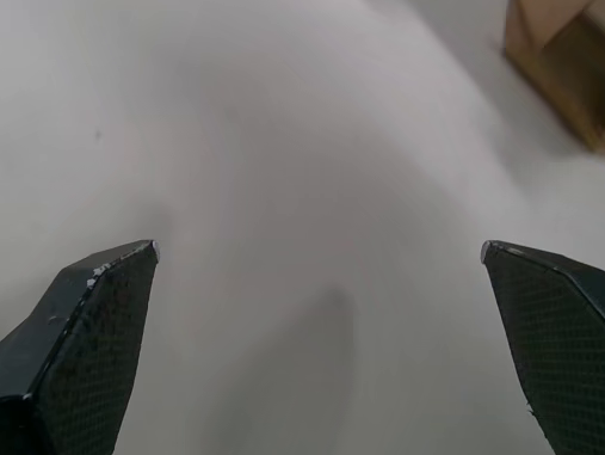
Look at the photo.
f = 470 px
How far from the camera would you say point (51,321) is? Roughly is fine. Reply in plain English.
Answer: Close to 61 millimetres.
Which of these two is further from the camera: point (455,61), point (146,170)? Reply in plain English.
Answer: Probably point (455,61).
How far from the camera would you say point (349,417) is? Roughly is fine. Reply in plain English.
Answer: Around 109 millimetres.
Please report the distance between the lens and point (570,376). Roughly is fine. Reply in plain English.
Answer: Around 73 millimetres.
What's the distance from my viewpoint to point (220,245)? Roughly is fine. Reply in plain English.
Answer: Close to 114 millimetres.
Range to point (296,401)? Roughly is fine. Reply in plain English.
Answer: It's 106 millimetres away.
